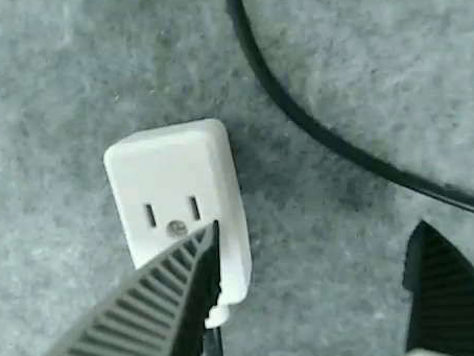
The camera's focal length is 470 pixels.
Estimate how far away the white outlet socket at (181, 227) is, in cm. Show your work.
Physical size ~ 3.4 cm
Edge pixels: (127, 240), (244, 214)
Size in pixels = sqrt((244 - 127)**2 + (240 - 214)**2) = 120 px
Distance = focal length * physical size / size in pixels = 470 * 3.4 / 120 = 13.3 cm
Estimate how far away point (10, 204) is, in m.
0.153
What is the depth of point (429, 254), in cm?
10.8
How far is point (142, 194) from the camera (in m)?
0.130
